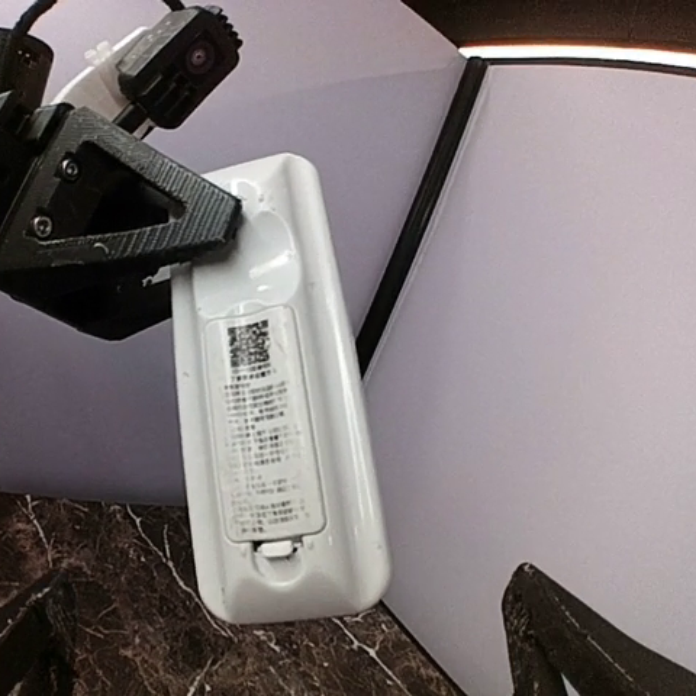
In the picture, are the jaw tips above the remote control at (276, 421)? No
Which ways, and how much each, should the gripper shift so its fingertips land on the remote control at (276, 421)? Left by 0.4 cm; up by 2.1 cm; forward by 3.7 cm
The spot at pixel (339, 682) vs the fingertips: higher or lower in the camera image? Lower
